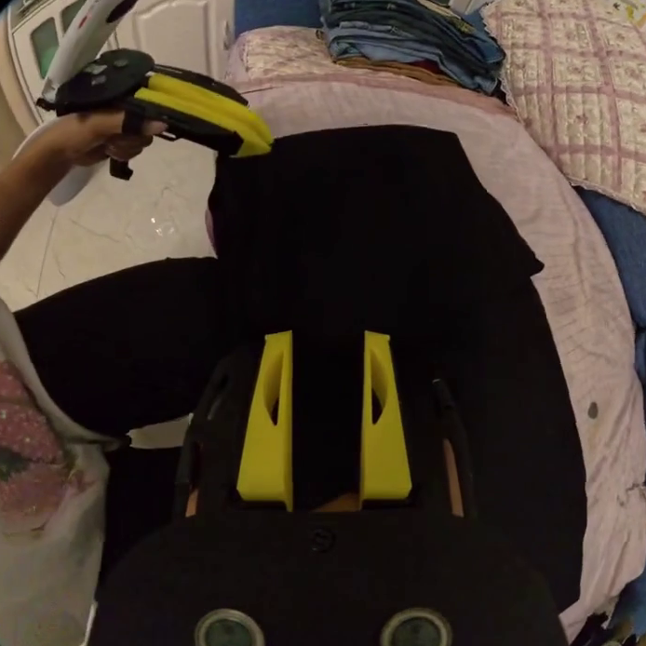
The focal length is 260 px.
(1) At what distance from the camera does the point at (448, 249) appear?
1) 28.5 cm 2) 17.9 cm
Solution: 1) 28.5 cm
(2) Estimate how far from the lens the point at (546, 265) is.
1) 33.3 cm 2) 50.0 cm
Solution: 1) 33.3 cm
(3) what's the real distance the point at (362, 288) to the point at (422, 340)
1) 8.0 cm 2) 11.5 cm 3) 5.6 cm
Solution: 1) 8.0 cm
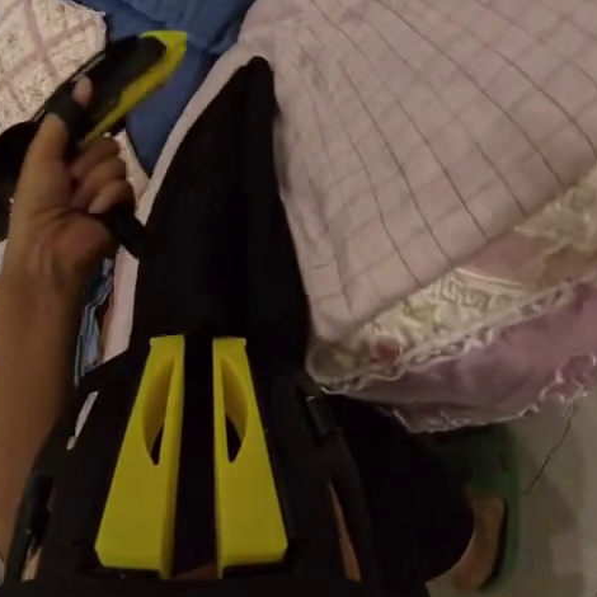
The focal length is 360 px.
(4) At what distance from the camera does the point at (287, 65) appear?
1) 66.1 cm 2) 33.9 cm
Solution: 2) 33.9 cm
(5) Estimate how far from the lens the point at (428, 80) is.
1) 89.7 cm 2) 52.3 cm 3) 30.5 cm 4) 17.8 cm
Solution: 4) 17.8 cm
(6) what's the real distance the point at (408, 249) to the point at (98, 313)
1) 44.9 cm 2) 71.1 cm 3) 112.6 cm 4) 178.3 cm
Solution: 3) 112.6 cm
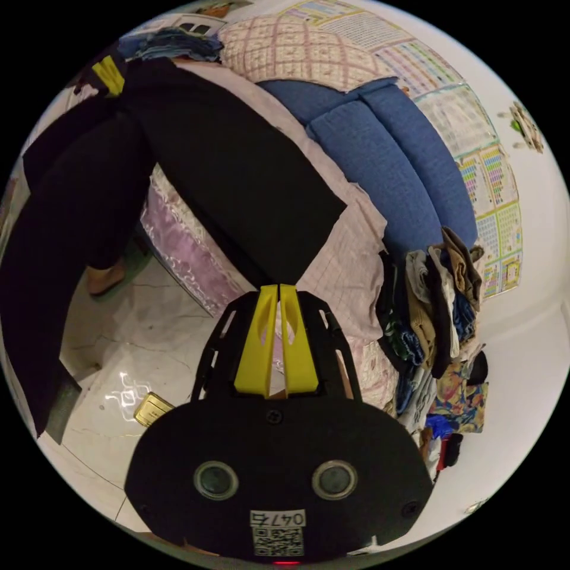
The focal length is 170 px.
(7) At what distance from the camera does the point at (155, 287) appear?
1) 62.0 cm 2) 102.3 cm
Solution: 1) 62.0 cm
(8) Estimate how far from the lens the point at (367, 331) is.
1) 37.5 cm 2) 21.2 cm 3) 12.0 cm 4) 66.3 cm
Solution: 1) 37.5 cm
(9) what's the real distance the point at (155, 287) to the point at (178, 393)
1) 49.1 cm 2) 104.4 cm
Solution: 1) 49.1 cm
